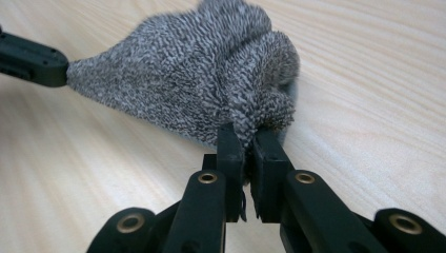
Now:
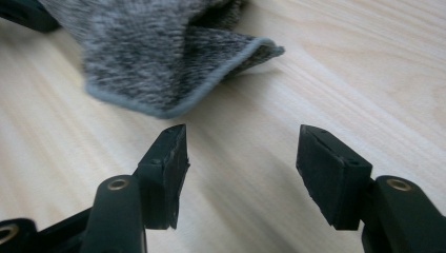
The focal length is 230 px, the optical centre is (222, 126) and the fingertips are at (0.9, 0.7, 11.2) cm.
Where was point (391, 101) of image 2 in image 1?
[393, 186]
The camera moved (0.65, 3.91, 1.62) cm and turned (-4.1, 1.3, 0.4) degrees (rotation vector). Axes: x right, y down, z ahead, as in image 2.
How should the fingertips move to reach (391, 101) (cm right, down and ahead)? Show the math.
In image 1: (393, 186)
Lens distortion: small
Corrected for the turn = (393, 186) rotated by (4.1, -1.3, -0.4) degrees = (383, 167)
Disparity in y = 167 − 101 = 66 px
Pixels from centre = 167 − 126 = 41 px
Depth = (focal length × move down − pixels from centre × move ahead) ÷ disparity = (230 × 3.91 − 41 × 1.62) ÷ 66 = (899.3 − 66.42) ÷ 66 = 832.88 ÷ 66 = 12.6 cm
Right of the camera = (x − centre x) × depth ÷ focal length = (391 − 222) × 12.6 ÷ 230 = 9.3 cm
Down from the camera = (y − centre y) × depth ÷ focal length = (101 − 126) × 12.6 ÷ 230 = -1.4 cm
Offset = (right, down, depth) − fingertips = (9.3, -1.4, 12.6) − (0.9, 0.7, 11.2) = (8.4, -2.1, 1.4) cm
Would closing now pinch that exact spot? no
